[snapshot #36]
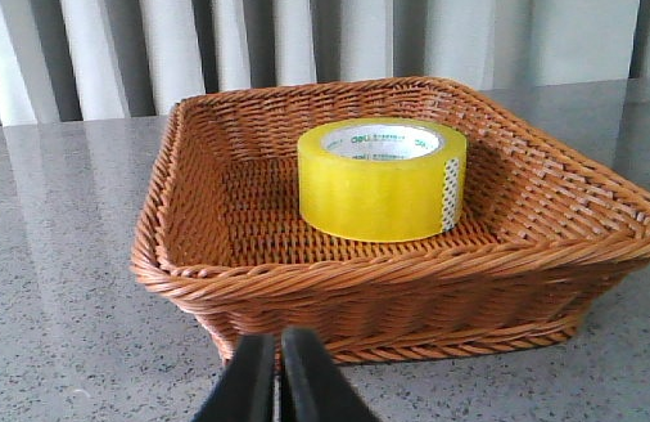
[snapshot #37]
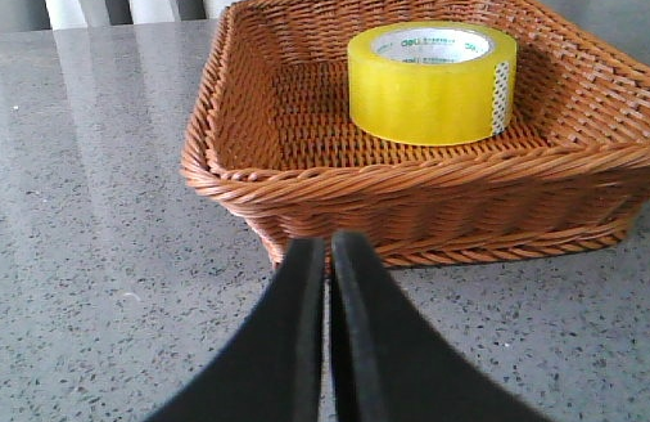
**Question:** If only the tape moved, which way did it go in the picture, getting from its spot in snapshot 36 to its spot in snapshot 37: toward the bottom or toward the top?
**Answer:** toward the top

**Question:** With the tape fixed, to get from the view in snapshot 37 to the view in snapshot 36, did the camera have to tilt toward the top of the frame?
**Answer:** yes

